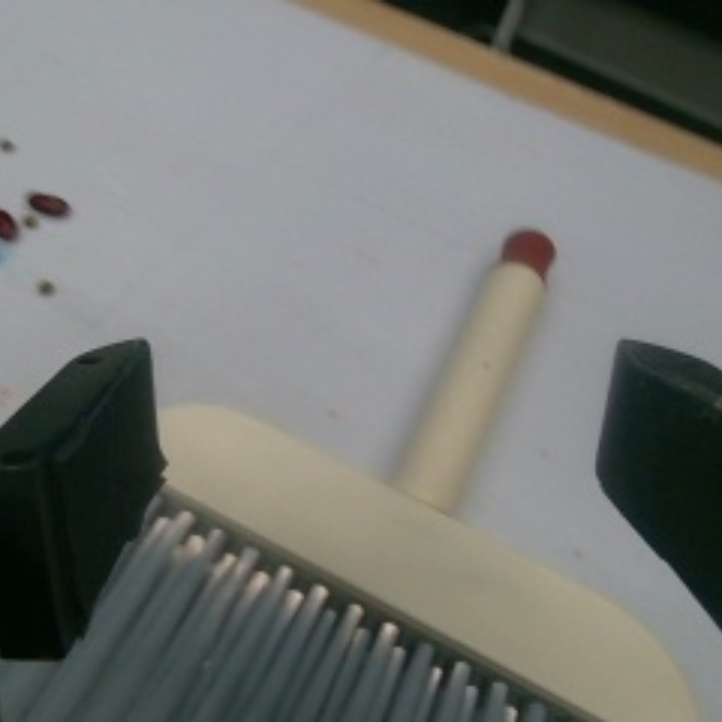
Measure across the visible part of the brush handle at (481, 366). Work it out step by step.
True size: about 2.4 cm
Edges: (448, 352), (509, 379)
Apparent size = sqrt((509 - 448)^2 + (379 - 352)^2) = 67 px
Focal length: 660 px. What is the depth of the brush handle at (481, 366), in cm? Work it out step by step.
Distance from the camera = focal length * true size / apparent size = 660 * 2.4 / 67 = 23.6 cm
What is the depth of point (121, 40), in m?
0.336
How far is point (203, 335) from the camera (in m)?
0.226
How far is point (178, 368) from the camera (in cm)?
21.5
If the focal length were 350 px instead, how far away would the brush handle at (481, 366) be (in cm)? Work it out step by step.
Distance from the camera = focal length * true size / apparent size = 350 * 2.4 / 67 = 12.5 cm
